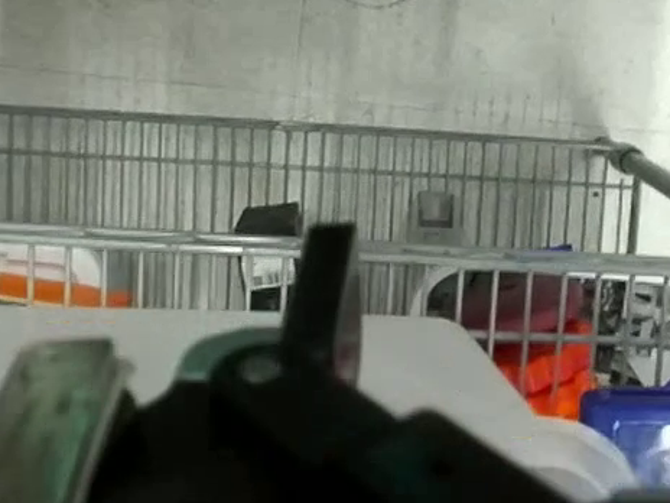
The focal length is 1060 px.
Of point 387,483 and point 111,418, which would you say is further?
point 111,418

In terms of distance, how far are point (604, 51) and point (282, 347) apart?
1173 millimetres

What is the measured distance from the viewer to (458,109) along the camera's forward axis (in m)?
1.24

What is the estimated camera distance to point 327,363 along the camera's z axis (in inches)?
4.96

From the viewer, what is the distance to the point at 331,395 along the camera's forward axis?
113 mm

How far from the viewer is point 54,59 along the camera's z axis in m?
1.25

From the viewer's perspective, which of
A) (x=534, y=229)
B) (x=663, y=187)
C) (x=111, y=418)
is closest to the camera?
(x=111, y=418)

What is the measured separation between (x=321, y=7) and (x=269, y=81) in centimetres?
10.6

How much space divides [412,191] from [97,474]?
1155 millimetres

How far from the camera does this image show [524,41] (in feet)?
4.01

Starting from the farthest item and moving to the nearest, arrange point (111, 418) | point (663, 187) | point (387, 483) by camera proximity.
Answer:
point (663, 187) > point (111, 418) > point (387, 483)

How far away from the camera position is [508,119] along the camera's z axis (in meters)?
1.24

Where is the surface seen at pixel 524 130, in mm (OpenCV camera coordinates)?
(227, -144, 1243)

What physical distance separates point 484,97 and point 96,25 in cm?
45.7

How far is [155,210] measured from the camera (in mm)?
1277

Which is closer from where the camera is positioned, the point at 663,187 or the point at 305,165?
the point at 663,187

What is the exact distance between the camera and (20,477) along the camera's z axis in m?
0.10

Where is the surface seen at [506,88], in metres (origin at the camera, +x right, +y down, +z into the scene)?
(0.203, -0.193, 1.235)

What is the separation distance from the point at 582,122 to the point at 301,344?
1.17 m

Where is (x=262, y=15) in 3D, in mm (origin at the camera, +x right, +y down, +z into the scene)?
(-84, -275, 1231)

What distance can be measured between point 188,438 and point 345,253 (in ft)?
0.13

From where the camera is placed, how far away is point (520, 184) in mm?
1241
